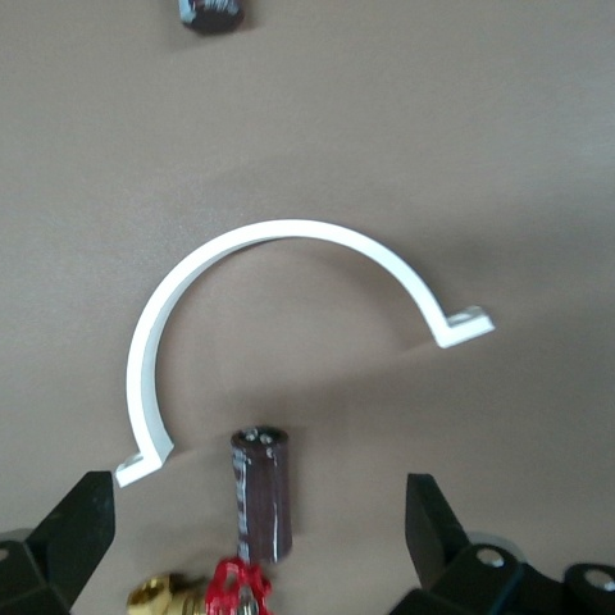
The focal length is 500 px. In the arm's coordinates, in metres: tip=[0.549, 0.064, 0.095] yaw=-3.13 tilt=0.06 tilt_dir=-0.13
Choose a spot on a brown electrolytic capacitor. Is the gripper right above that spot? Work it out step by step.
Brown electrolytic capacitor: pixel (259, 447)
Where the gripper would land: (283, 415)
Offset right in the picture ≈ -0.010 m
Offset up in the picture ≈ -0.009 m
Picture right, in the arm's axes = (cos(yaw), sin(yaw)) = (cos(-3.13), sin(-3.13)) = (-1.000, -0.012)
Picture up, in the arm's axes = (-sin(yaw), cos(yaw)) = (0.012, -1.000)
Move = offset right × picture right + offset up × picture up = -0.010 × (-1.000, -0.012) + (-0.009) × (0.012, -1.000) = (0.010, 0.009) m
New position = tip + move = (0.549, 0.064) + (0.010, 0.009) = (0.559, 0.073) m
Length of the move = √(0.010² + 0.009²) = 0.013 m
Lined up (within 0.02 m)? 0.013 < 0.02, so yes
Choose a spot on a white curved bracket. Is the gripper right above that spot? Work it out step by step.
White curved bracket: pixel (470, 323)
Where the gripper would land: (283, 415)
Offset right in the picture ≈ 0.090 m
Offset up in the picture ≈ 0.051 m
Picture right, in the arm's axes = (cos(yaw), sin(yaw)) = (cos(-3.13), sin(-3.13)) = (-1.000, -0.012)
Picture up, in the arm's axes = (-sin(yaw), cos(yaw)) = (0.012, -1.000)
Move = offset right × picture right + offset up × picture up = 0.090 × (-1.000, -0.012) + 0.051 × (0.012, -1.000) = (-0.089, -0.052) m
New position = tip + move = (0.549, 0.064) + (-0.089, -0.052) = (0.460, 0.012) m
Length of the move = √((-0.089)² + (-0.052)²) = 0.103 m
Lined up (within 0.02 m)? 0.103 ≥ 0.02, so no
